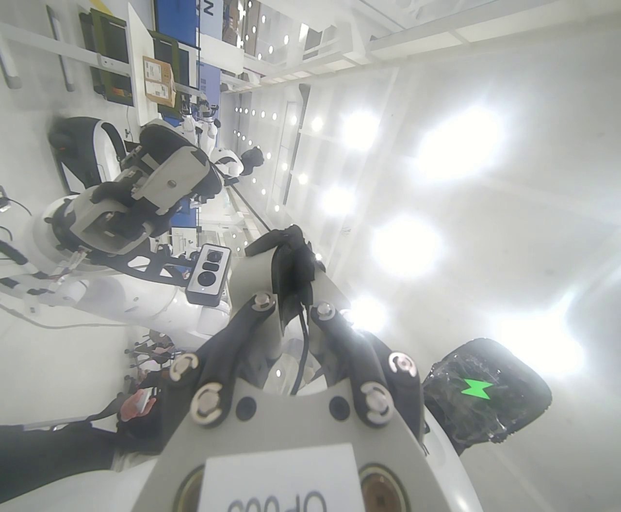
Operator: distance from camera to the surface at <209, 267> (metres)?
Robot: Its depth is about 0.239 m.
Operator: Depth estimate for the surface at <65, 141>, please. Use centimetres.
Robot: 154.3 cm.
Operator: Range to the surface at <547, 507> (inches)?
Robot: The surface at <547, 507> sits about 117.0 in away.
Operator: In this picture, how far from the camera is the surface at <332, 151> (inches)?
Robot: Depth: 274.1 in.
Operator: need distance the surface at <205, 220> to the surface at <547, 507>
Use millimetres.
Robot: Best guess: 10139 mm.
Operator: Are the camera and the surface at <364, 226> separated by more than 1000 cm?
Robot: No.
